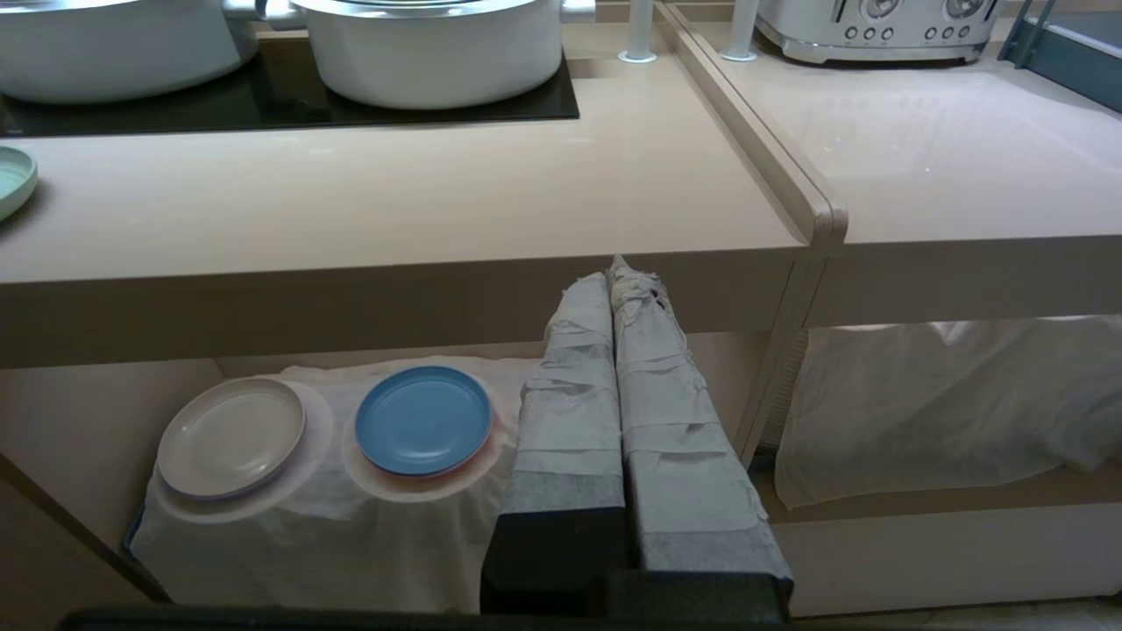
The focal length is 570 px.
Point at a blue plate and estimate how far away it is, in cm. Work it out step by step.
Location: (422, 421)
Opposite edges: (356, 421), (490, 421)
Span in the image = 490 − 356 = 134 px
Physical span ≈ 19.3 cm
Depth = focal length × physical span ÷ span in the image = 570 × 19.3 ÷ 134 = 82.1 cm
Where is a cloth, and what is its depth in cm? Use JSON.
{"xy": [940, 404], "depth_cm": 78.7}
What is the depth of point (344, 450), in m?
0.80
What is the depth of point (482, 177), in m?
0.55
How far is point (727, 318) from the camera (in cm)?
51.2
